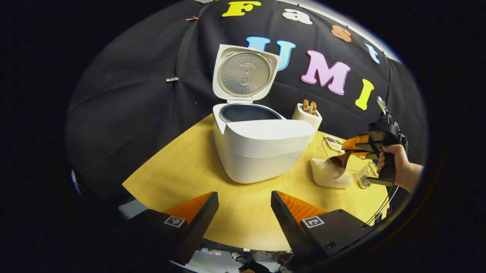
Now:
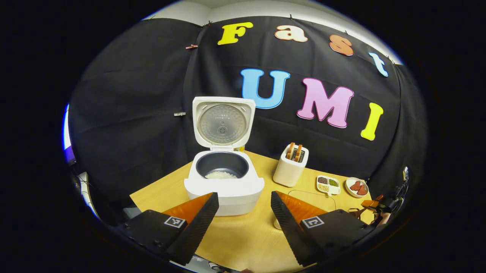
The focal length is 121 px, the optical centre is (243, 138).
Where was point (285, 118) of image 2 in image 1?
[289, 81]
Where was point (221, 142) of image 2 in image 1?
[240, 94]
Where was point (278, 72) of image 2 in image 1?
[284, 42]
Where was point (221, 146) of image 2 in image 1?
[240, 98]
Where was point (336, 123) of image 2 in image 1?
[335, 89]
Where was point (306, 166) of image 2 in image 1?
hidden
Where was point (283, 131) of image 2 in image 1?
[286, 93]
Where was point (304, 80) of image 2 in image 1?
[308, 51]
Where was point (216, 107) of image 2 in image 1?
[241, 55]
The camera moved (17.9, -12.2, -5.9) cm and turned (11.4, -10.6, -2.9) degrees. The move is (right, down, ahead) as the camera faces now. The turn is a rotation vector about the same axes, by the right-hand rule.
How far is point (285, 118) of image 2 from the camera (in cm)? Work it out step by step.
Same point in image 1: (289, 81)
Lens distortion: too large to triangulate
Estimated depth: about 72.5 cm
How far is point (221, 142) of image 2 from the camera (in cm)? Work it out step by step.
Same point in image 1: (240, 94)
Lens distortion: too large to triangulate
Estimated depth: about 52.7 cm
